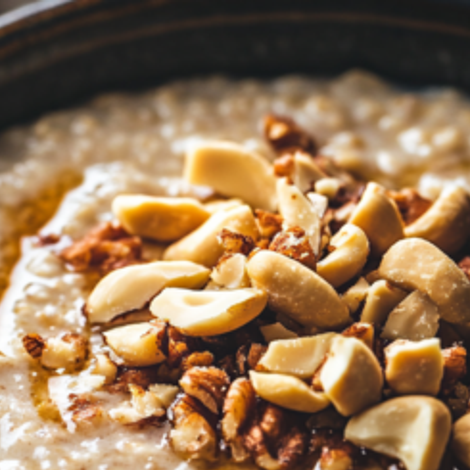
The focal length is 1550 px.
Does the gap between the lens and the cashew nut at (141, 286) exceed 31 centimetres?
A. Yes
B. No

B. No

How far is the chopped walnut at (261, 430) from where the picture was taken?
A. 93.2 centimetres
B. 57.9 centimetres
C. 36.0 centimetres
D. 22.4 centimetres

D. 22.4 centimetres

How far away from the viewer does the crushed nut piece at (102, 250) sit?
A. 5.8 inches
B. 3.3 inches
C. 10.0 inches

C. 10.0 inches

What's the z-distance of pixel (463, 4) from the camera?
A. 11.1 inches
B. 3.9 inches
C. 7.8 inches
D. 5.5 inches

A. 11.1 inches

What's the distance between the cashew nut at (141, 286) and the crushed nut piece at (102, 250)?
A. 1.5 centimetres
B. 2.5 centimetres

A. 1.5 centimetres

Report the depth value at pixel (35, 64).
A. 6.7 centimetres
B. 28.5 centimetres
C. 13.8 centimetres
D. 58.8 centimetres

B. 28.5 centimetres

